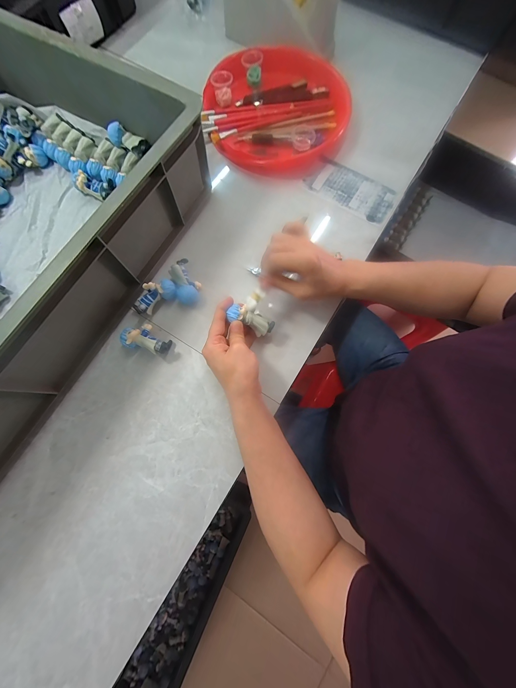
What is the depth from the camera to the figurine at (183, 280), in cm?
36.3
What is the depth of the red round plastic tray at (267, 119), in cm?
43.5
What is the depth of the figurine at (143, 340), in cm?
33.7
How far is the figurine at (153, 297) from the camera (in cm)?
34.9
